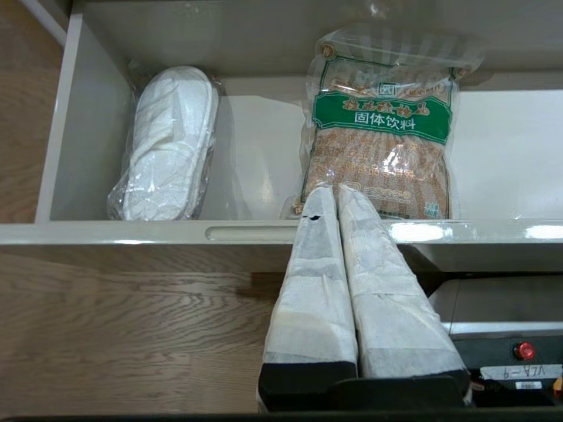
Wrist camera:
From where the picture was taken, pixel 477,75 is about 0.575m away.
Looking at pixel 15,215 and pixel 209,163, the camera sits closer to pixel 209,163.
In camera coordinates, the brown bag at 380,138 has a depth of 0.508m.
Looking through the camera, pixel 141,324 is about 0.905m away.
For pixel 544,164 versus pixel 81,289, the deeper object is pixel 81,289.
